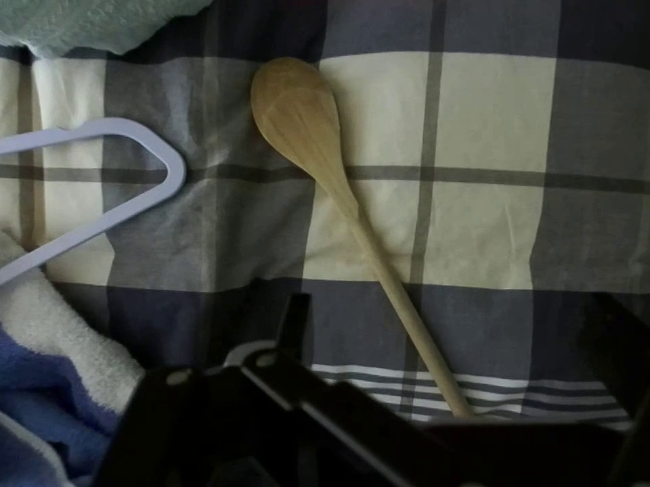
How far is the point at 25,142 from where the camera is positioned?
35.0 cm

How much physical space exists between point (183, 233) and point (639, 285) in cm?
31.4

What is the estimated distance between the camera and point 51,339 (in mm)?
324

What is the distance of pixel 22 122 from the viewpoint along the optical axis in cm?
36.0

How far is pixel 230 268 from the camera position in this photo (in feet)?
1.090

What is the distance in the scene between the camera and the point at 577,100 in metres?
0.320

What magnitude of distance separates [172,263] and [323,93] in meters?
0.150

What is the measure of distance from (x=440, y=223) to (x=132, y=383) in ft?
0.740

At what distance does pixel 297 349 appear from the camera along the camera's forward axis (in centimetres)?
12.6

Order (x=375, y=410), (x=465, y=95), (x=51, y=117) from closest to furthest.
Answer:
(x=375, y=410) < (x=465, y=95) < (x=51, y=117)

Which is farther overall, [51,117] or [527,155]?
[51,117]

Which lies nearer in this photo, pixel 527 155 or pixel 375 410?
pixel 375 410

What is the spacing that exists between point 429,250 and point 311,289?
0.085m

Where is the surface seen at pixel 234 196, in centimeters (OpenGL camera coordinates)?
(-5.9, 3.1, -33.3)

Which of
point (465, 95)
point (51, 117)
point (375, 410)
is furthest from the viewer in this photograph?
point (51, 117)

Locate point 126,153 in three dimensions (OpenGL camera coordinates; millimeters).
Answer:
(-132, 60, -342)

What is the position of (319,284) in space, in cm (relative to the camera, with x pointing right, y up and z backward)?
(-0.4, -2.8, -34.1)

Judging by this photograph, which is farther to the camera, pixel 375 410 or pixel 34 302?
pixel 34 302

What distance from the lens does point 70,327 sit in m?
0.326

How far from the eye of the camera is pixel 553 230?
32.7cm

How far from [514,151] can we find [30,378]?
35.1 centimetres

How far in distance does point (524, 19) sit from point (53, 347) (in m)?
0.367

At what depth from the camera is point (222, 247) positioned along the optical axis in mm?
328
